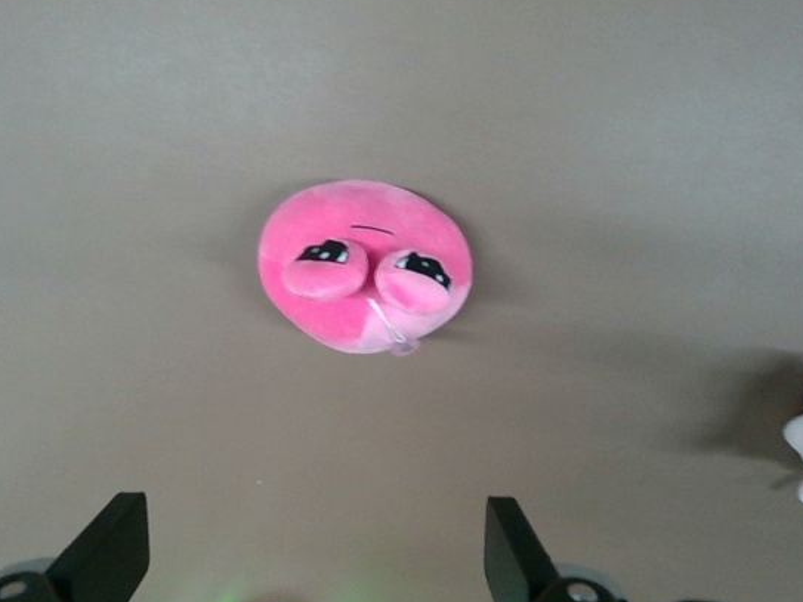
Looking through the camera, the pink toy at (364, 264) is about 0.416 m away.
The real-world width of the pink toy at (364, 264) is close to 0.191 m.
